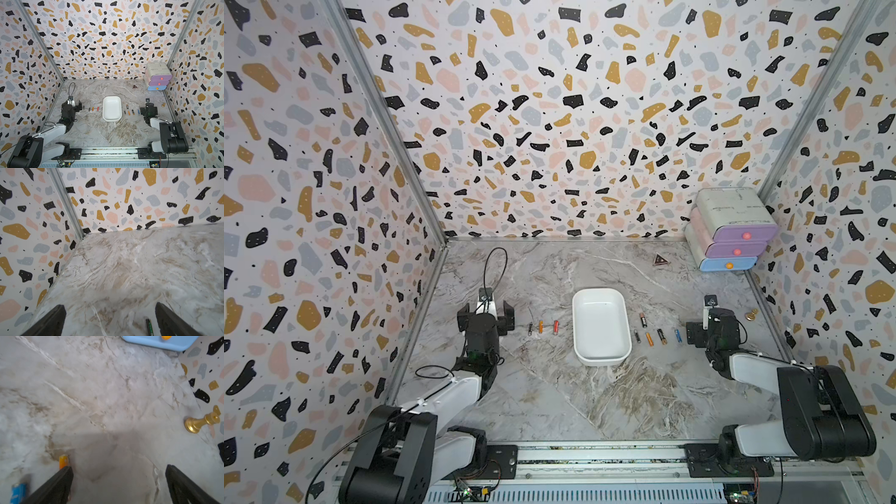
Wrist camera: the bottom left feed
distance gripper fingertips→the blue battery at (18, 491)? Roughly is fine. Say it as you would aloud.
Ten centimetres.
